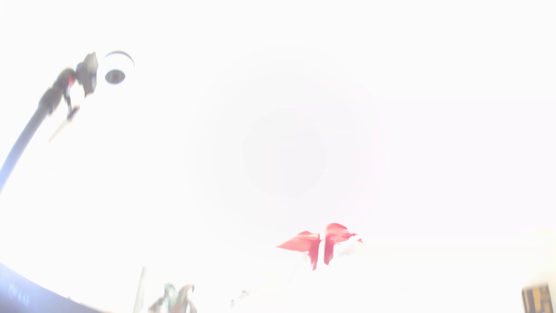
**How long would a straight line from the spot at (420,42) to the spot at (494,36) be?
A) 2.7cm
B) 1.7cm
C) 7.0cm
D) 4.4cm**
D) 4.4cm

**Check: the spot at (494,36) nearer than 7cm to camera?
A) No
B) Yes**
A) No

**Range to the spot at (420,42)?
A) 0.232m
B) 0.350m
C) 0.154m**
C) 0.154m

